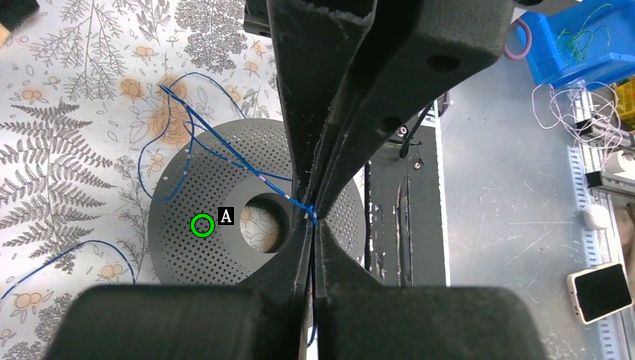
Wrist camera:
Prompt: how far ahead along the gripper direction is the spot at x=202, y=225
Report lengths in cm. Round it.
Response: 6 cm

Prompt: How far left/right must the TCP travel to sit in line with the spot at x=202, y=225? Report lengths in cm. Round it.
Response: 10 cm left

